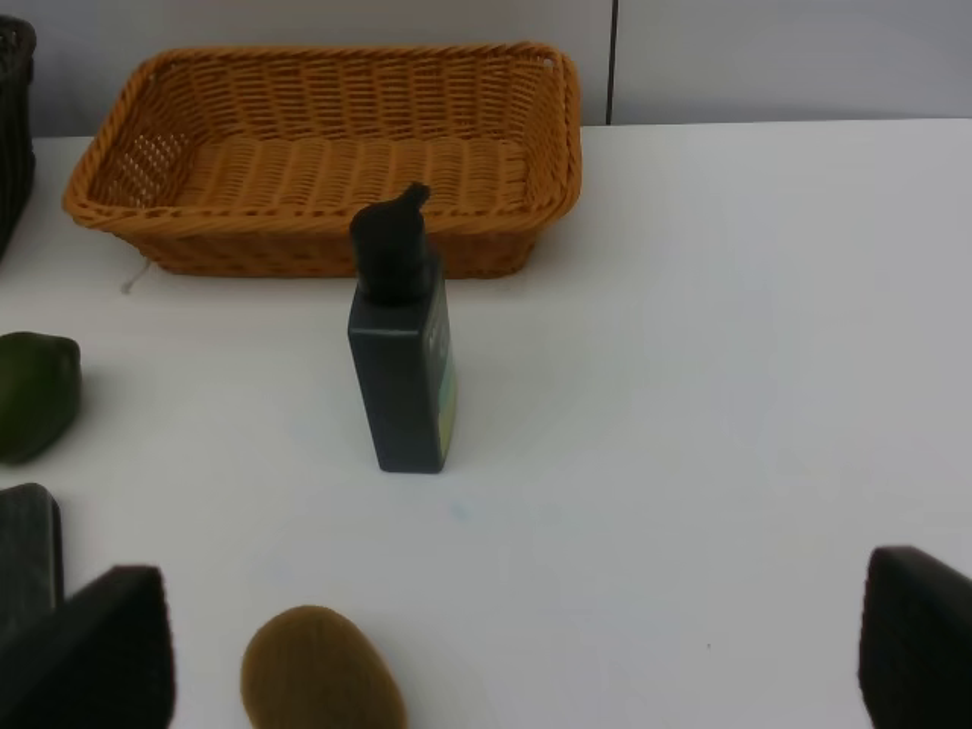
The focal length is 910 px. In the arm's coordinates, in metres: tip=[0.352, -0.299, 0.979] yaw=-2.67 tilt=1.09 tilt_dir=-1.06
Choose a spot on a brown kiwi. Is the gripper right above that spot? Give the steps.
Brown kiwi: at (322, 669)
Where the gripper would land: below the picture
Offset right in the picture ~ -0.083 m
Offset up in the picture ~ 0.087 m
Picture right, in the arm's axes = (cos(yaw), sin(yaw)) = (cos(-2.67), sin(-2.67)) = (-0.891, -0.454)
Picture up, in the arm's axes = (-sin(yaw), cos(yaw)) = (0.454, -0.891)
Move = offset right * picture right + offset up * picture up = -0.083 * (-0.891, -0.454) + 0.087 * (0.454, -0.891) = (0.113, -0.040) m
Target = tip + move = (0.352, -0.299) + (0.113, -0.040) = (0.465, -0.339) m
Distance to move = sqrt(0.113**2 + (-0.040)**2) = 0.120 m
Lined up (within 0.02 m)? 0.120 >= 0.02, so no
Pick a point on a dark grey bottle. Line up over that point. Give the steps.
Dark grey bottle: at (403, 353)
Where the gripper would land: below the picture
Offset right in the picture ~ -0.051 m
Offset up in the picture ~ 0.200 m
Picture right, in the arm's axes = (cos(yaw), sin(yaw)) = (cos(-2.67), sin(-2.67)) = (-0.891, -0.454)
Picture up, in the arm's axes = (-sin(yaw), cos(yaw)) = (0.454, -0.891)
Move = offset right * picture right + offset up * picture up = -0.051 * (-0.891, -0.454) + 0.200 * (0.454, -0.891) = (0.136, -0.155) m
Target = tip + move = (0.352, -0.299) + (0.136, -0.155) = (0.488, -0.454) m
Distance to move = sqrt(0.136**2 + (-0.155)**2) = 0.206 m
Lined up to begin with (within 0.02 m)? 0.206 >= 0.02, so no
